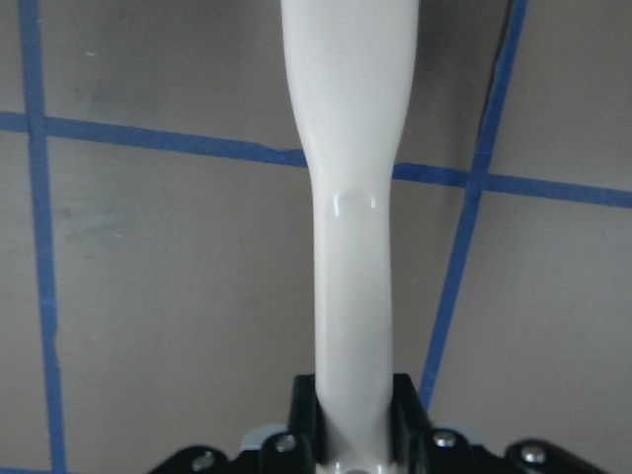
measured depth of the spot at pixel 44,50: 22.7 cm.
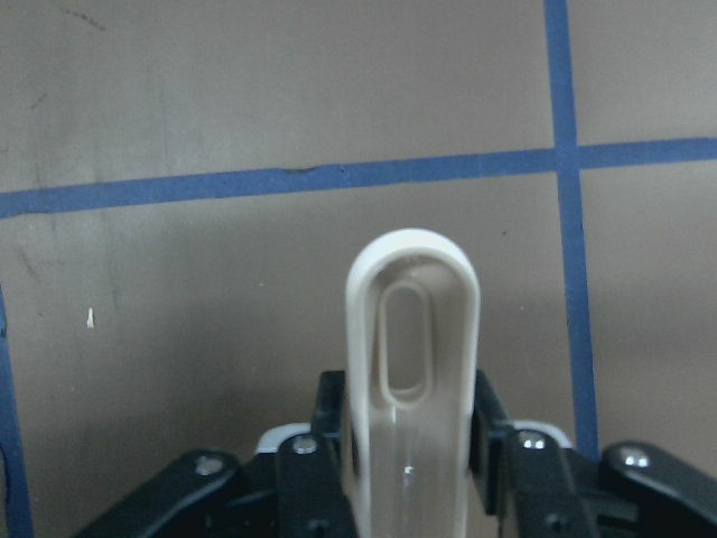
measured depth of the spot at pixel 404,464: 16.5 cm.
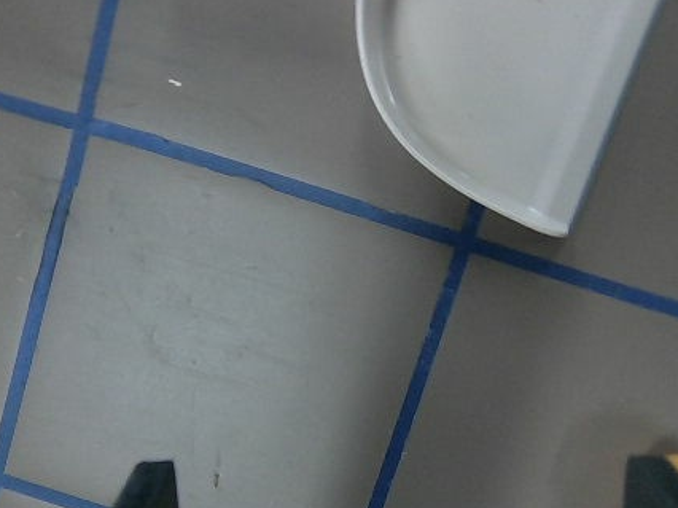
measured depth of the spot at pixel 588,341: 45.5 cm.
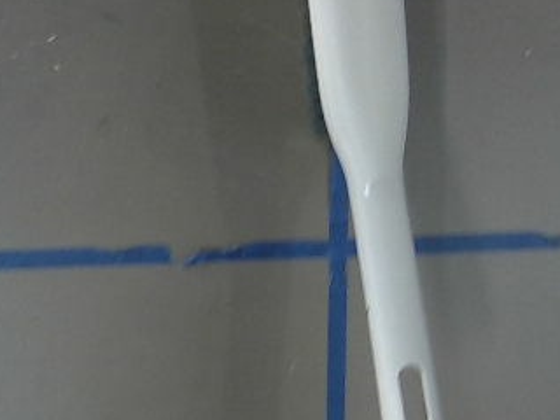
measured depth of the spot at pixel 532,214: 42.4 cm.
